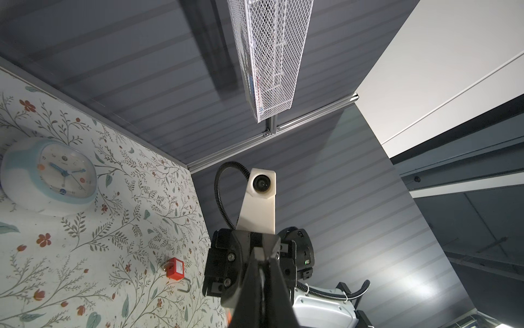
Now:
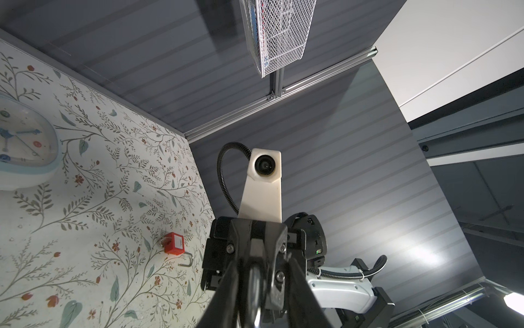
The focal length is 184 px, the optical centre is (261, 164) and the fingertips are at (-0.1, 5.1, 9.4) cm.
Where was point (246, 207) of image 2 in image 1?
[244, 221]
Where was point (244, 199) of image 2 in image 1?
[242, 213]
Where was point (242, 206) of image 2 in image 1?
[241, 220]
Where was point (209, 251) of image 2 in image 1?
[211, 259]
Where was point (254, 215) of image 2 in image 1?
[251, 228]
